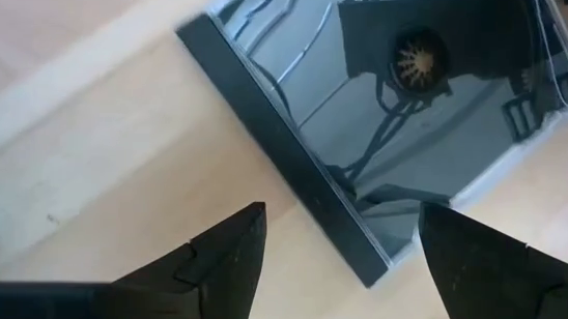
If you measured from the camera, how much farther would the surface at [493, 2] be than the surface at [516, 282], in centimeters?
8.9 centimetres
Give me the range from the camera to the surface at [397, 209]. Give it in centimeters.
14.6 centimetres
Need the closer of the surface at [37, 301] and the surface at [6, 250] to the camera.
the surface at [37, 301]
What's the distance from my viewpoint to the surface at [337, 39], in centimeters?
13.5 centimetres
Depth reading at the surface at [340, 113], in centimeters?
13.8 centimetres
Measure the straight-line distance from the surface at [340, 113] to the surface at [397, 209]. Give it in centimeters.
5.0 centimetres
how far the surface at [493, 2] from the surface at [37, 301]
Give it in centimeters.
18.8 centimetres
